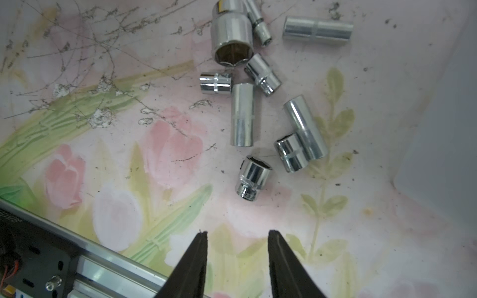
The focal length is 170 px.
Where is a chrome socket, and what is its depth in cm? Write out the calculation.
Location: (256, 170)
Endpoints: (239, 172), (264, 185)
Apparent size = sqrt((264 - 239)^2 + (185 - 172)^2) = 28 px
Physical size: about 2.2 cm
Distance from the camera = focal length * physical size / apparent size = 170 * 2.2 / 28 = 13.4 cm
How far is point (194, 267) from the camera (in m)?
0.07
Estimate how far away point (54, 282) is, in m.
0.18
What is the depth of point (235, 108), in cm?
13.2
